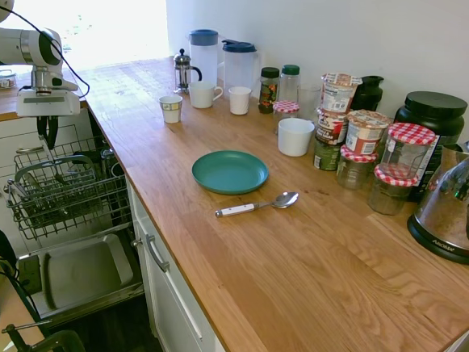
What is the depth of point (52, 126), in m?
0.942
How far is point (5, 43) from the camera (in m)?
0.813
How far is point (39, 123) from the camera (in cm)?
95.0
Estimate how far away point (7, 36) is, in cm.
81.4
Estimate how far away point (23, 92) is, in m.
0.954
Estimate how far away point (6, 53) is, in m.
0.823
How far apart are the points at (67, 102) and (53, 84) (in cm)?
6.2
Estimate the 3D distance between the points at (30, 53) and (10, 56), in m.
0.053
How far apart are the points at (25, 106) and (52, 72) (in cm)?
13.8
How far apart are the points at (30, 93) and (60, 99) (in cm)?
10.5
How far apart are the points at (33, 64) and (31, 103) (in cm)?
13.8
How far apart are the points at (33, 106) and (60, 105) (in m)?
0.096
